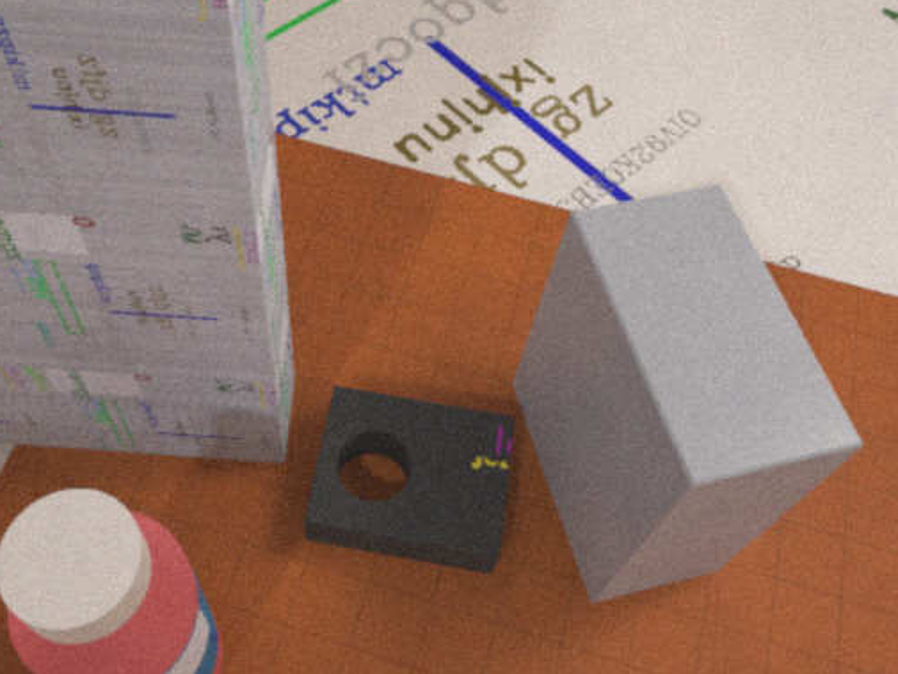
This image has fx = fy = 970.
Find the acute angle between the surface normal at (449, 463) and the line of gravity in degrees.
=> 0
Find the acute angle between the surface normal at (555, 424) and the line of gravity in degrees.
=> 90
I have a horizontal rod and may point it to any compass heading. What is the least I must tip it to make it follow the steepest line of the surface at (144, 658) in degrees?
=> 68
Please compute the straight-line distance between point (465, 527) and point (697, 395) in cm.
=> 9.6
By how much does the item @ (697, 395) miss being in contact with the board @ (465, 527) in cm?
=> 0.8
